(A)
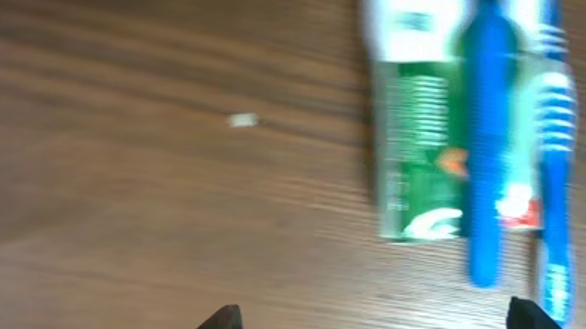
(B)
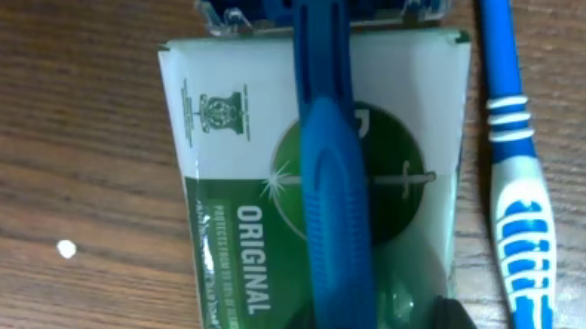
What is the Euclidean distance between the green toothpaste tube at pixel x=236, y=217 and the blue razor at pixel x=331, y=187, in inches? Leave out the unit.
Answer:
0.9
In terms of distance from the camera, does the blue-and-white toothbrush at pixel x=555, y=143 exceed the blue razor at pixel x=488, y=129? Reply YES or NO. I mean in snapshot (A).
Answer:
YES
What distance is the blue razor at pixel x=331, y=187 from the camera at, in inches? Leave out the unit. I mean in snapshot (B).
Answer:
2.9
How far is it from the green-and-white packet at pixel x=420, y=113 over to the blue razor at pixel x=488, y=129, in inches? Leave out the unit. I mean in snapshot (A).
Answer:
0.9
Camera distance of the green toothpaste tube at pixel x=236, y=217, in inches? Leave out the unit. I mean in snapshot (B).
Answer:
3.5
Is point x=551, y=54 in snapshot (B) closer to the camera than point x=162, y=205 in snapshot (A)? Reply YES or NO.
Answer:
YES
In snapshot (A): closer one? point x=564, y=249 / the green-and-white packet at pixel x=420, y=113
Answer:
green-and-white packet at pixel x=420, y=113
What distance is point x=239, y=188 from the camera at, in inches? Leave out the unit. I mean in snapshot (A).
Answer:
7.6
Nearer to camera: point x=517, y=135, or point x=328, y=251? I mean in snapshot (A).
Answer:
point x=517, y=135
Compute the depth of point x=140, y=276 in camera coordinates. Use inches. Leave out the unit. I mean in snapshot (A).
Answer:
8.0
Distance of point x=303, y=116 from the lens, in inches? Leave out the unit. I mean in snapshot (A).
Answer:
7.3
